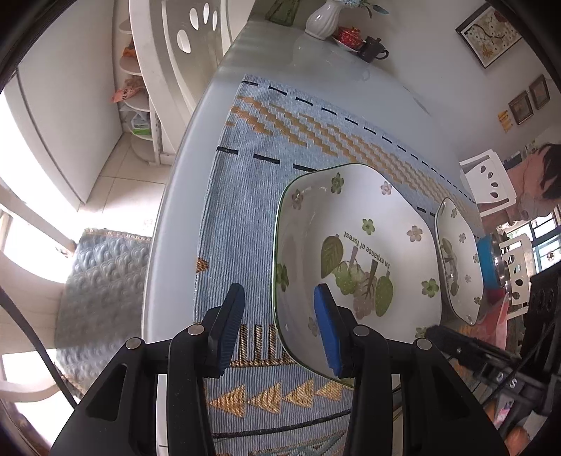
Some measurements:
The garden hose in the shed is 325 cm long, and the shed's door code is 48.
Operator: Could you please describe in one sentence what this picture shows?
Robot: A large white oval plate with a green leaf design lies on a patterned cloth on a table, with dark gripper fingers in the foreground.
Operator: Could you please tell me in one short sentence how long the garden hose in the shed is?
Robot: The garden hose is 325 cm long.
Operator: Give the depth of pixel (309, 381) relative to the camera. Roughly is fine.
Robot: 135 millimetres
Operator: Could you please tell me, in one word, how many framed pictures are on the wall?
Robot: Three
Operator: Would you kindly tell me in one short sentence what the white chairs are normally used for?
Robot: They are normally used for sitting on.
